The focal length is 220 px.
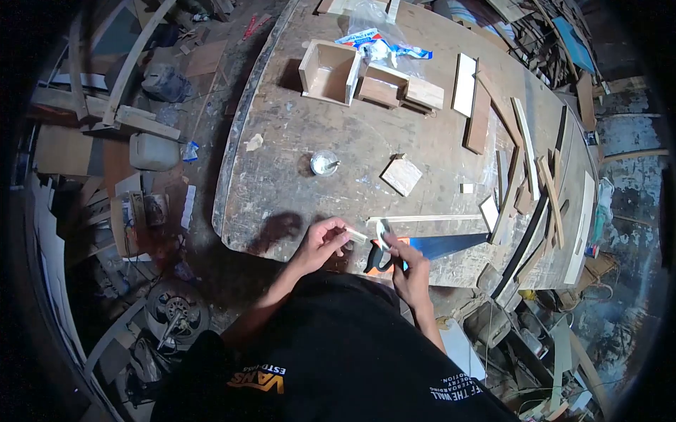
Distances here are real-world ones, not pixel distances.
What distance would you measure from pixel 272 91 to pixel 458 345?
6.212 ft

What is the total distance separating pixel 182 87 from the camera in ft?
3.824

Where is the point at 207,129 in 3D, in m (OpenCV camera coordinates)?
(-0.963, -0.609, 1.319)

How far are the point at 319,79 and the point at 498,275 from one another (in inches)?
41.16

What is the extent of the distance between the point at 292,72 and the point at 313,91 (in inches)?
4.45

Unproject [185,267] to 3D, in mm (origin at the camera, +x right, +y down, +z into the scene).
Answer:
(-1192, 426, 1344)

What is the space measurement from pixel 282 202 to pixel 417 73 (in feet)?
2.168

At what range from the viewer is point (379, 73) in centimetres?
59.0

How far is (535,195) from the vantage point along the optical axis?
67.6 centimetres

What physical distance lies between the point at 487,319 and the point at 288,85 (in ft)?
6.256

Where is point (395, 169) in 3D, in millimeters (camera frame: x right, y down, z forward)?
(182, -134, 665)

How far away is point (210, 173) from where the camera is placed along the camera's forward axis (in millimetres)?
1378

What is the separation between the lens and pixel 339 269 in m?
0.683

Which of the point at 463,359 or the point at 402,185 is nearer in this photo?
the point at 402,185

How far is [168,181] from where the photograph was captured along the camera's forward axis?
128.4 cm

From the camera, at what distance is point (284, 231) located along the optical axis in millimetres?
667

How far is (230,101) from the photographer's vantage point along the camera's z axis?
1.309m

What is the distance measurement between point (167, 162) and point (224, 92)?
0.650 m

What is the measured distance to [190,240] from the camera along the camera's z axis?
138.8 centimetres

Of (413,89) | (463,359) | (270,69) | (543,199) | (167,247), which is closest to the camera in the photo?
(413,89)

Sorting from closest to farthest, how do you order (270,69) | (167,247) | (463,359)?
(270,69), (463,359), (167,247)

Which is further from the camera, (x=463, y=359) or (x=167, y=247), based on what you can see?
(x=167, y=247)

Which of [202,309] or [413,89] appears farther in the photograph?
[202,309]
